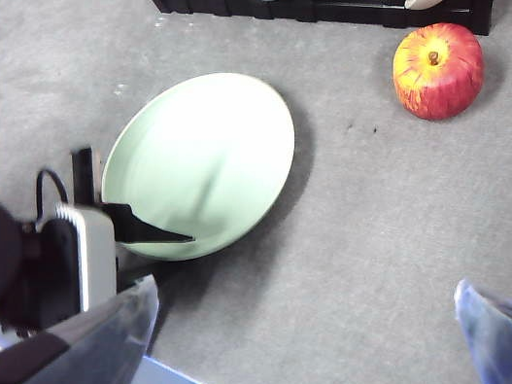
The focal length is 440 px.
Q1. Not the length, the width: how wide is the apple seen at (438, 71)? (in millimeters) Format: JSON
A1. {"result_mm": 69}

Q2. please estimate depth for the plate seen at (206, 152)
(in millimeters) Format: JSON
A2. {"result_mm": 444}

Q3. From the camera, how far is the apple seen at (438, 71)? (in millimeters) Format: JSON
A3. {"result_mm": 333}

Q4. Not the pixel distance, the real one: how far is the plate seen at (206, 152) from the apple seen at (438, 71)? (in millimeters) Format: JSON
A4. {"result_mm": 236}

